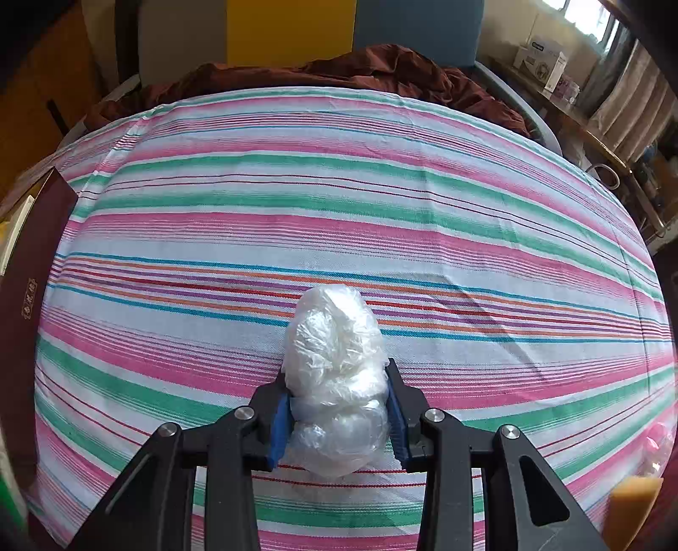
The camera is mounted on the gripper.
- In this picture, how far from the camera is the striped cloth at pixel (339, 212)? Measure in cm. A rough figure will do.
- about 17 centimeters
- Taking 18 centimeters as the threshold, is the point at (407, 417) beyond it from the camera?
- no
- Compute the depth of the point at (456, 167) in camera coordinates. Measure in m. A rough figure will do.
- about 0.20 meters
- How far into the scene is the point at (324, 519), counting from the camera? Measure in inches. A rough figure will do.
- about 4 inches
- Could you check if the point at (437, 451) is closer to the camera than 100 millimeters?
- yes
